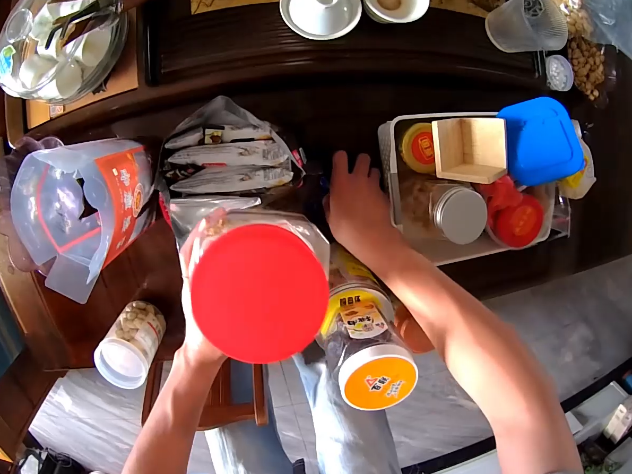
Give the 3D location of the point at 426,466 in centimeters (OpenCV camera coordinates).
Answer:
(75.2, 155.4, 173.5)

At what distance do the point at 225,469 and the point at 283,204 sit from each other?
0.582 m

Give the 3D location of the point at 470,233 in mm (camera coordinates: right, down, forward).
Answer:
(171, -7, 338)

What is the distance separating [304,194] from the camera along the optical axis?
17.88 inches

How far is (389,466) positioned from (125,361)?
1.657 feet

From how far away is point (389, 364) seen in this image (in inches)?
10.39

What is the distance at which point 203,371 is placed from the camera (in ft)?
1.066

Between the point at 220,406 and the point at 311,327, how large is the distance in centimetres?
55.5

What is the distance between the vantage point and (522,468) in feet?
0.561

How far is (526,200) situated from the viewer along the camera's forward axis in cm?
40.9

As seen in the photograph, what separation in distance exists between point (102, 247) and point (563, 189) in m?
0.730

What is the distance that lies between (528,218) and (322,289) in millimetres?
378

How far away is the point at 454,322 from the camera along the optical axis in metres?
0.275

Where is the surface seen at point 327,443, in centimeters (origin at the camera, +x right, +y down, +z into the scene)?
(2.1, 40.5, 55.5)

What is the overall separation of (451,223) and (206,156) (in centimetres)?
30.6

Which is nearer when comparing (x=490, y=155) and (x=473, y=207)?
(x=473, y=207)

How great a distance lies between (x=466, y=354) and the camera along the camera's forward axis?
26.2cm

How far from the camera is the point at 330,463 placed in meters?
0.523

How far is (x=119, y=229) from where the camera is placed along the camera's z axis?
29.4 cm
